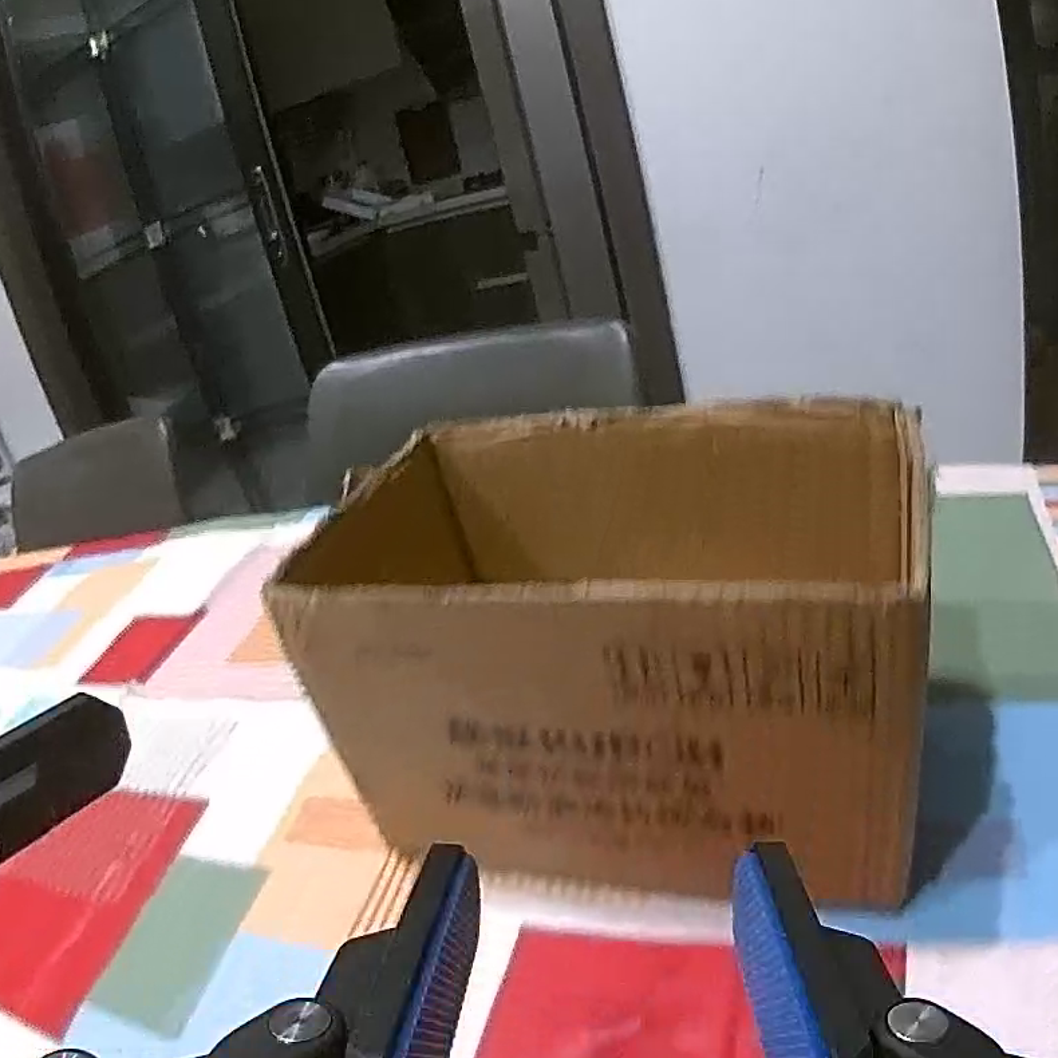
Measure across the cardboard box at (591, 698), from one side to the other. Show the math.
Physical size ~ 20.2 cm
Edge pixels: (581, 878), (609, 413)
Size in pixels = sqrt((609 - 581)**2 + (878 - 413)**2) = 466 px
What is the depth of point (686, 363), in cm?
135.9
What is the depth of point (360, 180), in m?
3.357
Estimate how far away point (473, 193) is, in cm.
307.9
